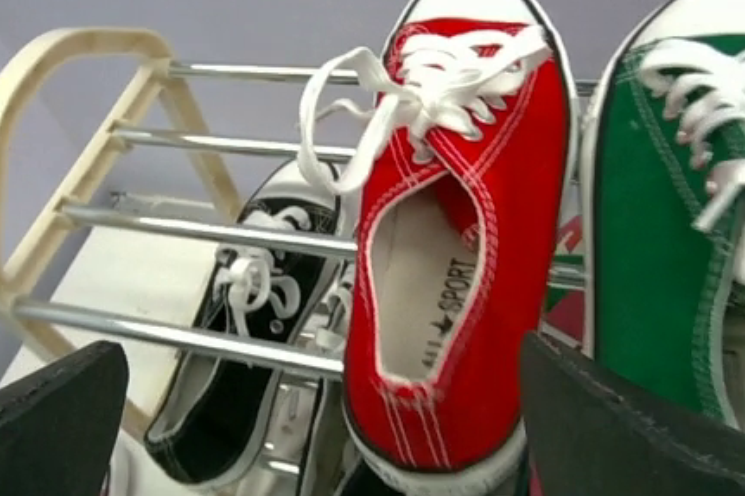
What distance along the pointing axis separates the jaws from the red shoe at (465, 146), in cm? 9.3 centimetres
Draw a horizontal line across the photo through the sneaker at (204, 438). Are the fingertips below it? no
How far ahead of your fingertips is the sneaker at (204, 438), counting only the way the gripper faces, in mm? 87 millimetres
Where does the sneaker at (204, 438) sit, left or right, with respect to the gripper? left
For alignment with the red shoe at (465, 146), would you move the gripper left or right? right
